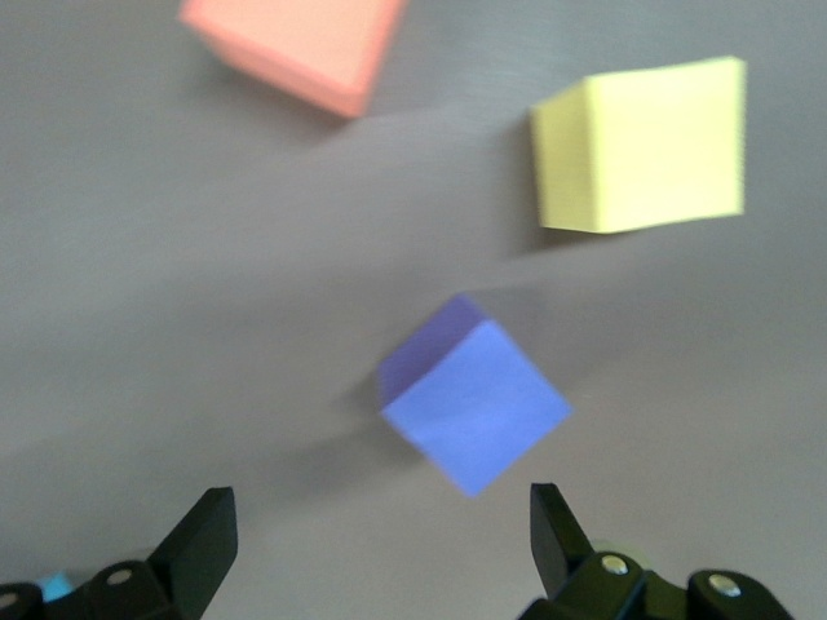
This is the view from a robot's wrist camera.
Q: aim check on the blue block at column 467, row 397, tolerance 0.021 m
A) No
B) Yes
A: A
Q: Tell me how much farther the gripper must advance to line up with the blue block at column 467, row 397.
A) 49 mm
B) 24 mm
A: A
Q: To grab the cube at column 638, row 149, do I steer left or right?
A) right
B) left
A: A
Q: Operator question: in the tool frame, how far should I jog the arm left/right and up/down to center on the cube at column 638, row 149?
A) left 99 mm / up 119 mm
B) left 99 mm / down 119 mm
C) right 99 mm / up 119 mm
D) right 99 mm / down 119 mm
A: C
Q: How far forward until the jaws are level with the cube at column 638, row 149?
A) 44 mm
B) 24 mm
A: A
